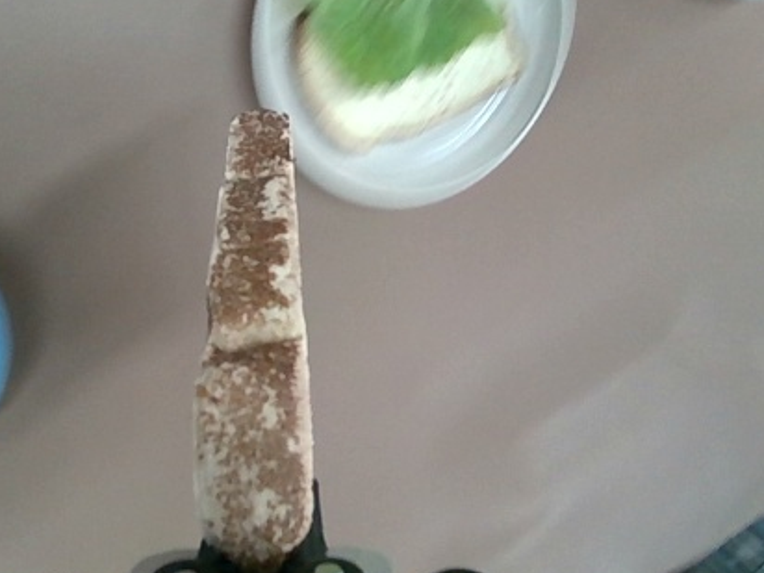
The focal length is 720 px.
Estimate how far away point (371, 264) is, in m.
0.489
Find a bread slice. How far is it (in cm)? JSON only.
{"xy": [256, 501], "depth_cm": 11.7}
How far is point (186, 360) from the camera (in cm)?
46.7
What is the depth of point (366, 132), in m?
0.432
